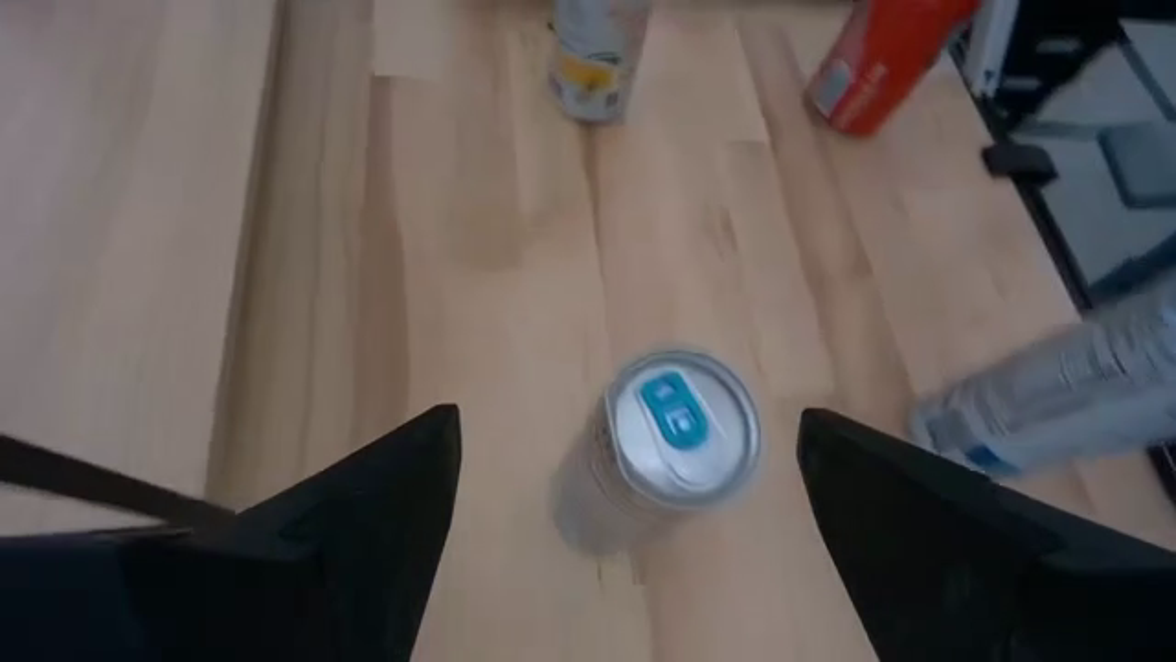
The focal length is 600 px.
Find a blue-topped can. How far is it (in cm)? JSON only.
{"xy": [658, 462], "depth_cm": 17.9}
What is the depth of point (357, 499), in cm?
6.8
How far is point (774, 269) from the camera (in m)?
0.38
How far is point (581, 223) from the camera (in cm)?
37.3
